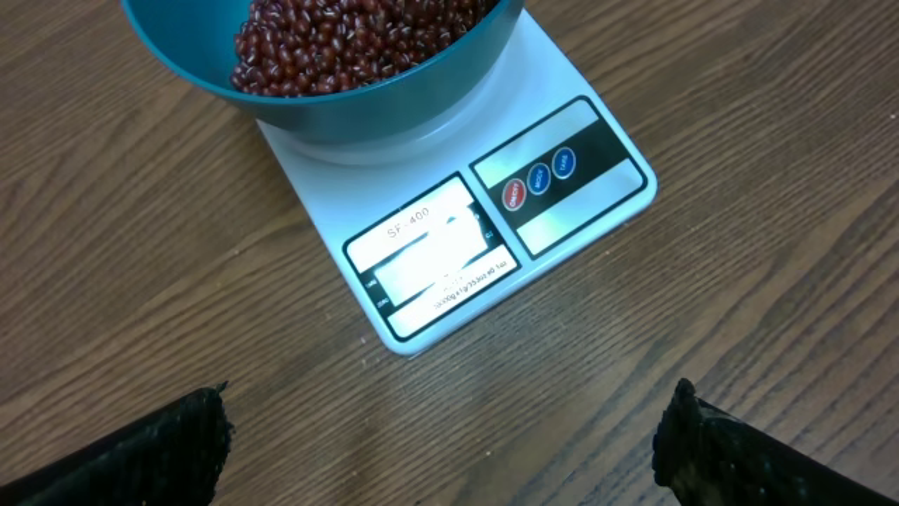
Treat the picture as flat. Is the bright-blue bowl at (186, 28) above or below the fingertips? Above.
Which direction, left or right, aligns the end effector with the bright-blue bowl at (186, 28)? Left.
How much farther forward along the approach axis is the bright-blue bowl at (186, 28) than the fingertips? 0.14 metres.
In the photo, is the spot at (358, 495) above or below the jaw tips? Below.
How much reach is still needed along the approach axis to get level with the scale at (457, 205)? 0.14 metres.
